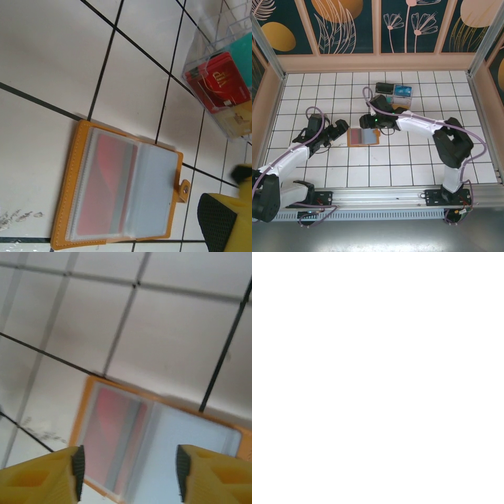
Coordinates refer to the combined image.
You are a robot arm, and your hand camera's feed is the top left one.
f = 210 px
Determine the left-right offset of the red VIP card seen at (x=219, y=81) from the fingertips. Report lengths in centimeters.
16.2 right

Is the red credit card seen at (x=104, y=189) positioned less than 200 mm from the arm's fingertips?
Yes.

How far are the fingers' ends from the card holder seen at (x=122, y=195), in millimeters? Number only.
110

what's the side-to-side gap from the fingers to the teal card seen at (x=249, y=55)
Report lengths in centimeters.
18.9 right

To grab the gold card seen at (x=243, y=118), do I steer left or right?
right

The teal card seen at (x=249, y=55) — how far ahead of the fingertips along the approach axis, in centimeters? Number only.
20.1

